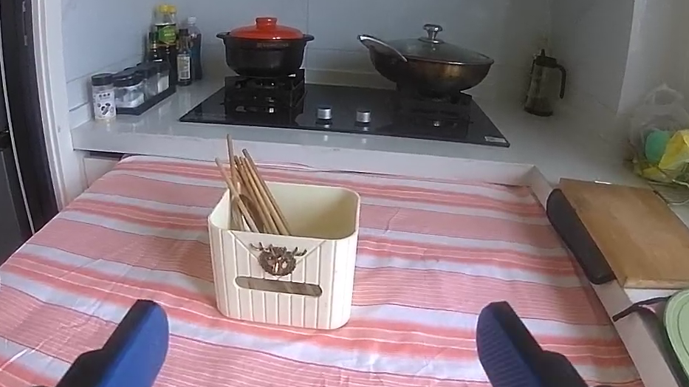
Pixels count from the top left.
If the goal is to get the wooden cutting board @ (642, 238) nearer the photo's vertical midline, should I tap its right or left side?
Right.
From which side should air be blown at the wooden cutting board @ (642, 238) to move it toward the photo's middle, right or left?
Right.
